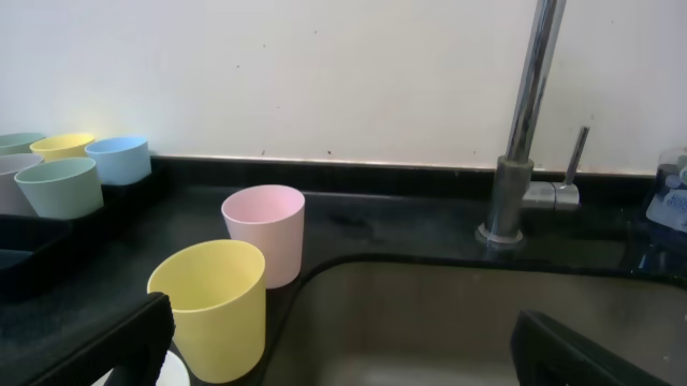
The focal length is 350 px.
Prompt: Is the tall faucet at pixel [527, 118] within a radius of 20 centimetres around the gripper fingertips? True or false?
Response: False.

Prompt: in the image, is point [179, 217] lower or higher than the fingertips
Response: Higher.

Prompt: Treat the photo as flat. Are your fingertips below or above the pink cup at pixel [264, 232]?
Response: Below.

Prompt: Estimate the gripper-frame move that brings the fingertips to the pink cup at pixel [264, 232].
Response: Left by 7.0 centimetres / down by 9.4 centimetres / forward by 18.1 centimetres.

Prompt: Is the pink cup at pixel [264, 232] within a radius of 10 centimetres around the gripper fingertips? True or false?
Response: False.

